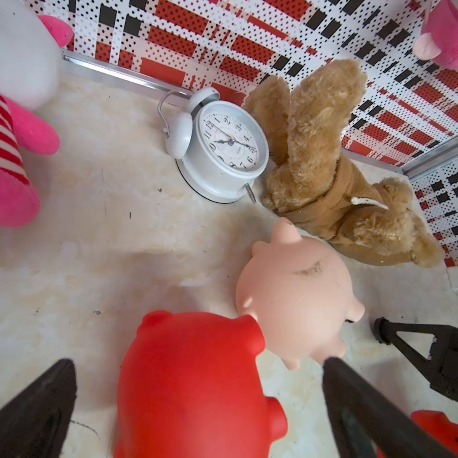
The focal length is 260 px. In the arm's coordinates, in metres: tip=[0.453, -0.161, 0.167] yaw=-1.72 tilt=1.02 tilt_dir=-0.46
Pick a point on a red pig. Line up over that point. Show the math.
Red pig: pixel (192, 388)
Where the gripper would land: (140, 370)
Gap right in the image ≈ 0.027 m
Gap up in the image ≈ -0.008 m
Image right, in the arm's axes = (cos(yaw), sin(yaw)) = (cos(-1.72), sin(-1.72)) = (-0.149, -0.989)
Image up, in the arm's axes = (-sin(yaw), cos(yaw)) = (0.989, -0.149)
Move = gap right · image right + gap up · image up = 0.027 · (-0.149, -0.989) + (-0.008) · (0.989, -0.149) = (-0.012, -0.026) m
Goal = tip + move = (0.453, -0.161) + (-0.012, -0.026) = (0.441, -0.187) m
Distance to move = √((-0.012)² + (-0.026)²) = 0.029 m
Lined up before the move (within 0.02 m)? 0.029 ≥ 0.02, so no
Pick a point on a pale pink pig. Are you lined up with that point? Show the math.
Pale pink pig: pixel (299, 296)
Where the gripper would land: (140, 370)
Gap right in the image ≈ 0.134 m
Gap up in the image ≈ 0.053 m
Image right, in the arm's axes = (cos(yaw), sin(yaw)) = (cos(-1.72), sin(-1.72)) = (-0.149, -0.989)
Image up, in the arm's axes = (-sin(yaw), cos(yaw)) = (0.989, -0.149)
Move = gap right · image right + gap up · image up = 0.134 · (-0.149, -0.989) + 0.053 · (0.989, -0.149) = (0.032, -0.140) m
Goal = tip + move = (0.453, -0.161) + (0.032, -0.140) = (0.485, -0.301) m
Distance to move = √(0.032² + (-0.140)²) = 0.144 m
Lined up (within 0.02 m)? 0.144 ≥ 0.02, so no
